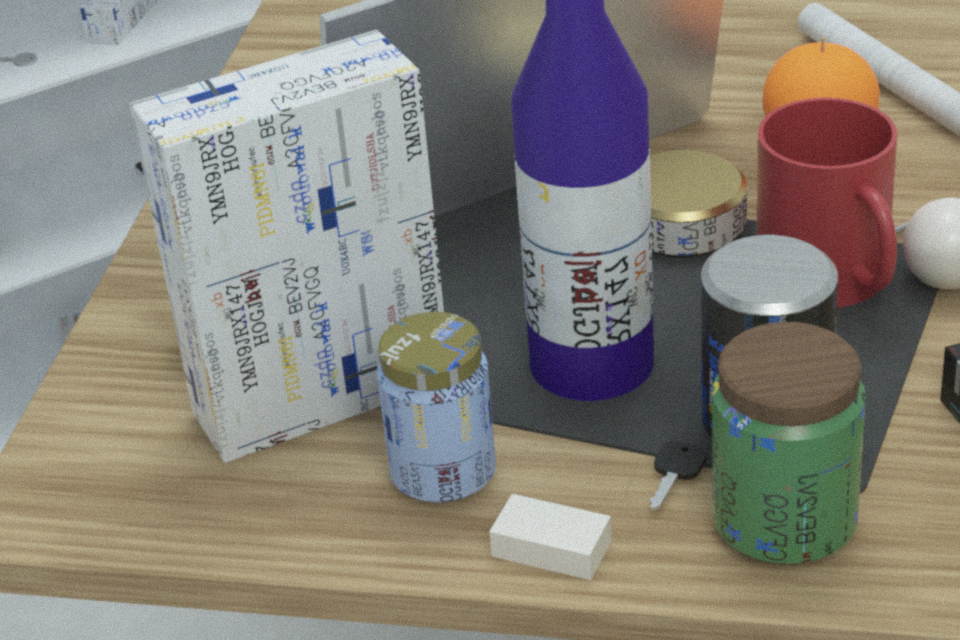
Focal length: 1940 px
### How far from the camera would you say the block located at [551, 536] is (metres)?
The camera sees the block located at [551, 536] at a depth of 1.04m.

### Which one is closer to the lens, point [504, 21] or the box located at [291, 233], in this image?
Of point [504, 21] and the box located at [291, 233], the lower depth value goes to the box located at [291, 233].

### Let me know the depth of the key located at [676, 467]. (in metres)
The scene depth at the key located at [676, 467] is 1.10m.

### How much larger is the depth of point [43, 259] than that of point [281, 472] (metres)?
Along the optical axis, point [43, 259] is offset behind point [281, 472] by 1.15m.

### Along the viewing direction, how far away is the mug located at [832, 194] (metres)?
Measured from the camera, the mug located at [832, 194] is 1.16m away.

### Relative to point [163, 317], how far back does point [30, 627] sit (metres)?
The offset in depth of point [30, 627] relative to point [163, 317] is 0.86m.

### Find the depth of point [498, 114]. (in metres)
Point [498, 114] sits 1.30m from the camera.

